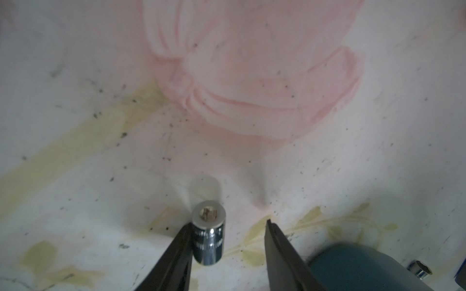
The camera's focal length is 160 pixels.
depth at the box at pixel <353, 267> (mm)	130
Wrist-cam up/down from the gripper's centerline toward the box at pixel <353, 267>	down
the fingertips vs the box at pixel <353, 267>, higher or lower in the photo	higher
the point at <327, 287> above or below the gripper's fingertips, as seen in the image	below
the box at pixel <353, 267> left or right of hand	right
